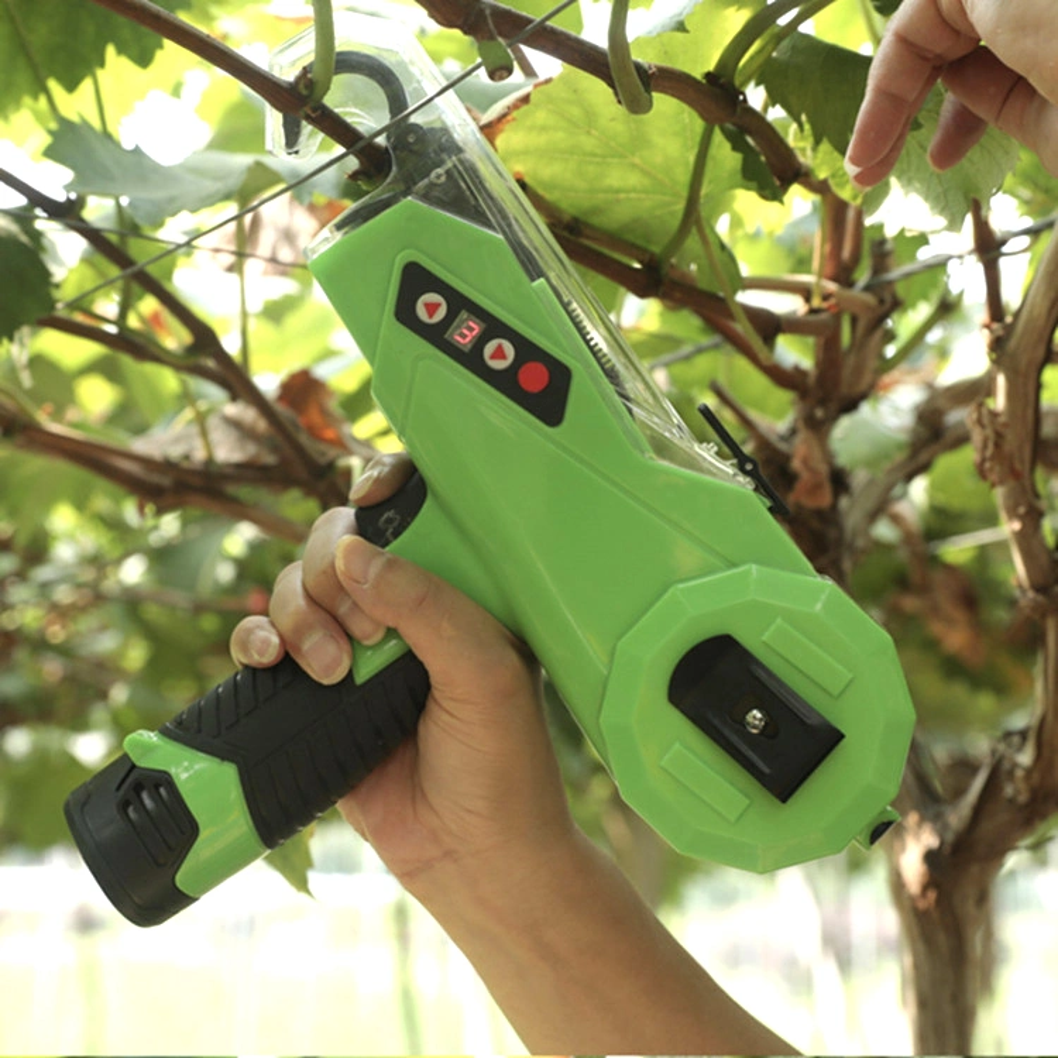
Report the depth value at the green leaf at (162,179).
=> approximately 26.9 inches
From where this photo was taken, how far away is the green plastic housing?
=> approximately 21.9 inches
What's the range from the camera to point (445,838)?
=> approximately 25.6 inches
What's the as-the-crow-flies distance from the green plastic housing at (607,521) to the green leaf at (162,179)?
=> approximately 9.3 inches
